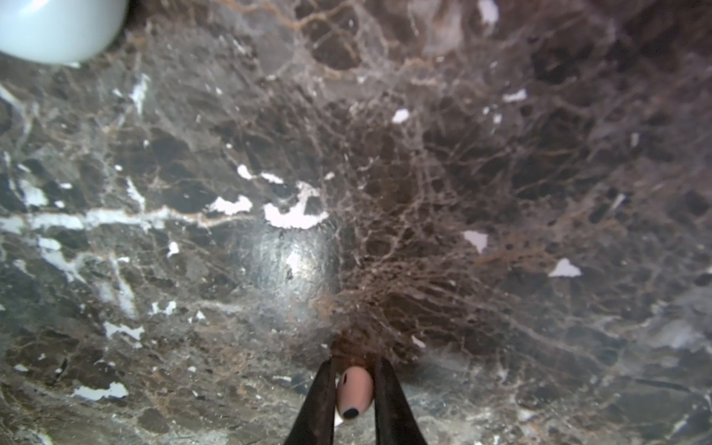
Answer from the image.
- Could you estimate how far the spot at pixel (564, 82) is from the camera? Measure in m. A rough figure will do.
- roughly 0.06 m
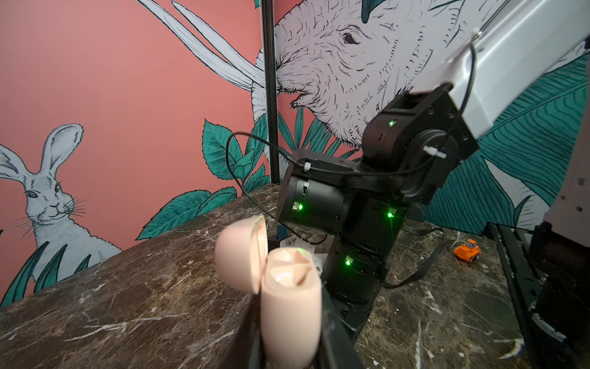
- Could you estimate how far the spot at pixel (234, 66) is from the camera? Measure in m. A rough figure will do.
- roughly 0.72 m
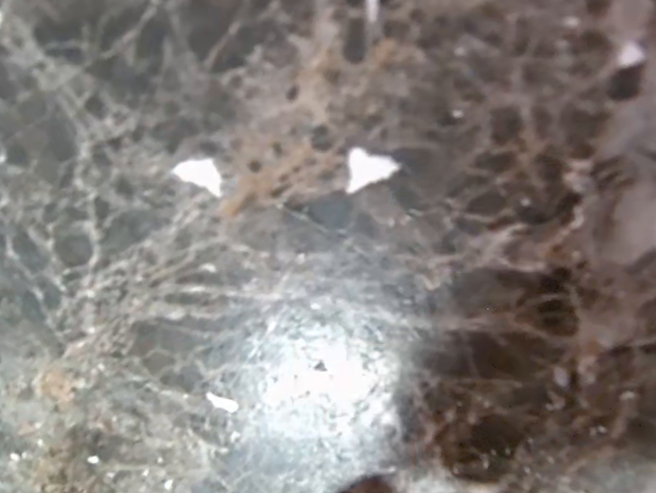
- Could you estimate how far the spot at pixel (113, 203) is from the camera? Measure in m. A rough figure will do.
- roughly 0.11 m
